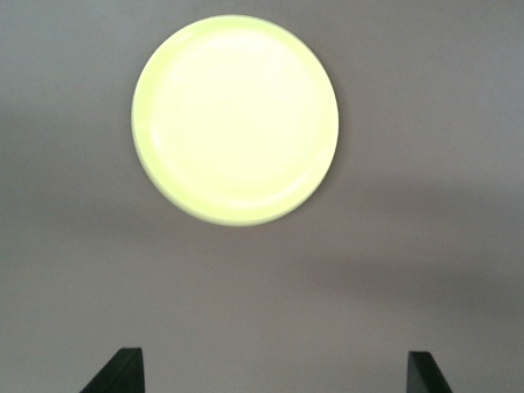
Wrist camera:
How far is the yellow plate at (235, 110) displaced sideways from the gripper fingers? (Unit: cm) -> Left: 5.5 cm.
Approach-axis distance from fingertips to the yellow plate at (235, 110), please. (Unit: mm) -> 265 mm.
